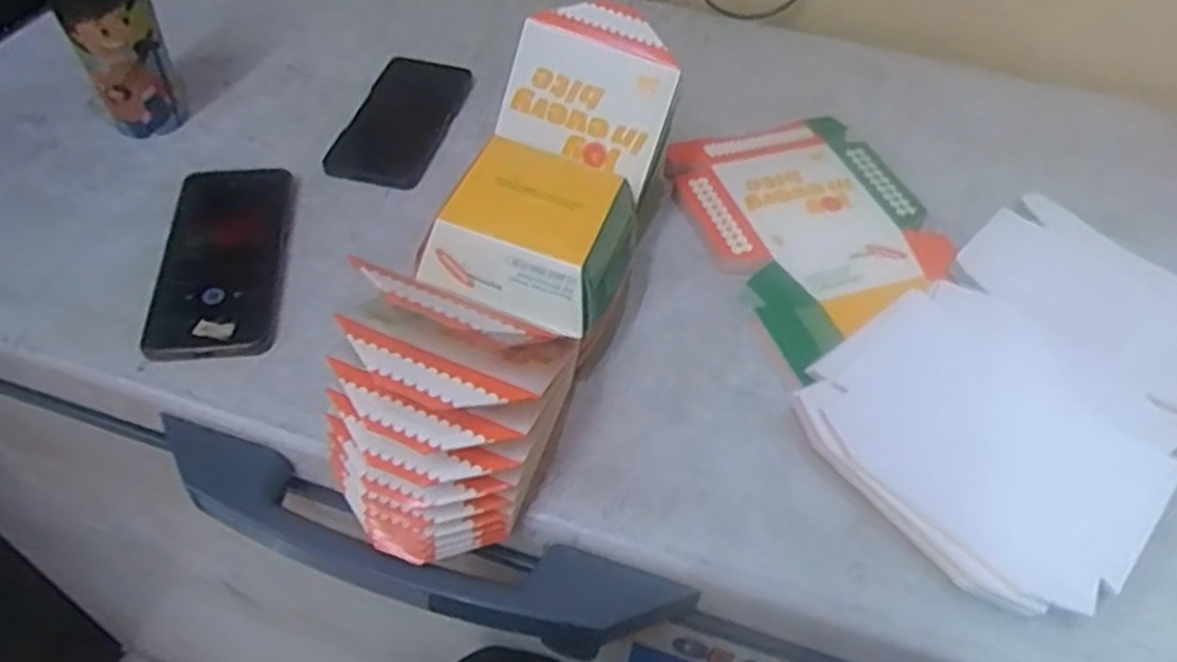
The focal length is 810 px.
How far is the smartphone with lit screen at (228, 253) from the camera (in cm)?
56.1
